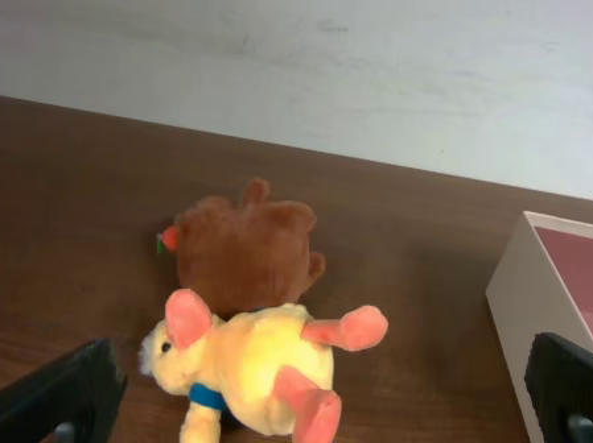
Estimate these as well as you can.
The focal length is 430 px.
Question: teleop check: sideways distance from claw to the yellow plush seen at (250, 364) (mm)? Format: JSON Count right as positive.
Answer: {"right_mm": -39}

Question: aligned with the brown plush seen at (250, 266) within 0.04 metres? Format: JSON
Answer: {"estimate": false}

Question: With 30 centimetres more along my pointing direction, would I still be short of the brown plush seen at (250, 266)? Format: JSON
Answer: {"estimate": false}

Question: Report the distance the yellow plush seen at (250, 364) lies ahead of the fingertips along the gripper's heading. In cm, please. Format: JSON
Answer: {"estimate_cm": 9.0}

